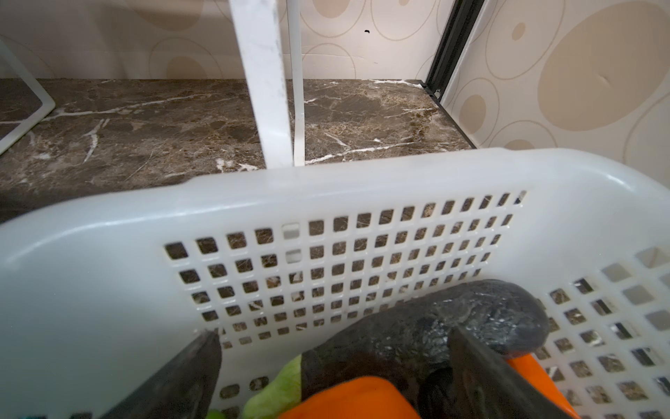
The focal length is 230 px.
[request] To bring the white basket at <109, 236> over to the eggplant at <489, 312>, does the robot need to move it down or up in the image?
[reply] down
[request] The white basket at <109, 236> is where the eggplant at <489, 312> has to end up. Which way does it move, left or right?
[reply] left
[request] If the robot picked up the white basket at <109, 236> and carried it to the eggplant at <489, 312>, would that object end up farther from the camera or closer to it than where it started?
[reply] farther
